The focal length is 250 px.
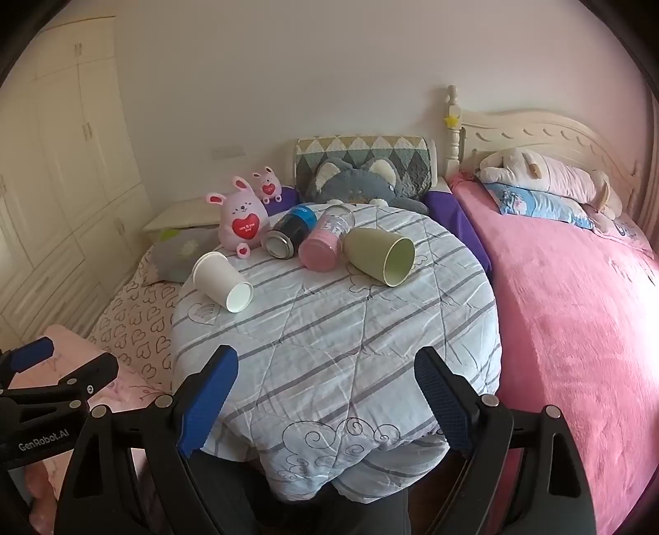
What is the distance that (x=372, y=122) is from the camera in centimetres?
112.8

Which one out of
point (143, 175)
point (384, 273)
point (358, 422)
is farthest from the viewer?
point (143, 175)

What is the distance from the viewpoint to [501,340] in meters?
0.543

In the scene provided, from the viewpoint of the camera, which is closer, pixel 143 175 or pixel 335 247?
pixel 335 247

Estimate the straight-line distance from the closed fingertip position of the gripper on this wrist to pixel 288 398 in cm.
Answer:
16.9

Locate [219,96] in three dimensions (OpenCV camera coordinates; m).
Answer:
(-0.639, -1.133, 1.142)

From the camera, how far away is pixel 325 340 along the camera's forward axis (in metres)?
0.322

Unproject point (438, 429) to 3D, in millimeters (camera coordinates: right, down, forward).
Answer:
(133, 172, 238)

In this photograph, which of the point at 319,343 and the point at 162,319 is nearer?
the point at 319,343

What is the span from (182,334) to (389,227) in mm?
448

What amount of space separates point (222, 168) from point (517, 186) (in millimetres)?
1718

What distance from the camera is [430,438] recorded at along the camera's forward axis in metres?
0.246

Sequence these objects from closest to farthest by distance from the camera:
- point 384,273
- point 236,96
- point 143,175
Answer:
point 384,273 → point 236,96 → point 143,175

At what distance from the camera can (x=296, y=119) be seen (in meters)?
1.192

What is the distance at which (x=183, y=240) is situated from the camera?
1.206 m

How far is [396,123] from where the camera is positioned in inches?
43.31

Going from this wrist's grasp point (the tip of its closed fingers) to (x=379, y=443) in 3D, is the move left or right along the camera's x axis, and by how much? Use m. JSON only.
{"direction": "right", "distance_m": 0.059}

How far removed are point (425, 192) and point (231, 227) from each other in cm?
92.3

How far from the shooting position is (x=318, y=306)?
1.216 feet

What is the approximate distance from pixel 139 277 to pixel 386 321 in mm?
1541

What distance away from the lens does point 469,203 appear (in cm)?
92.9

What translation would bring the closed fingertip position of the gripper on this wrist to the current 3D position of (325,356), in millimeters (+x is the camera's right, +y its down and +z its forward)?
(1, 54, 174)

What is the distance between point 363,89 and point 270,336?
1.287 m

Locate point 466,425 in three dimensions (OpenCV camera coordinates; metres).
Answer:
(0.045, 0.046, 0.063)

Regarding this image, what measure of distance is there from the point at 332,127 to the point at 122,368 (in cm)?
144.3

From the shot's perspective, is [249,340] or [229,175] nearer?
[249,340]

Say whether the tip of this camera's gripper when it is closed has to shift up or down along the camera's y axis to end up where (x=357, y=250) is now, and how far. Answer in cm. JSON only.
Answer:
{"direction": "up", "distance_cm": 8.7}
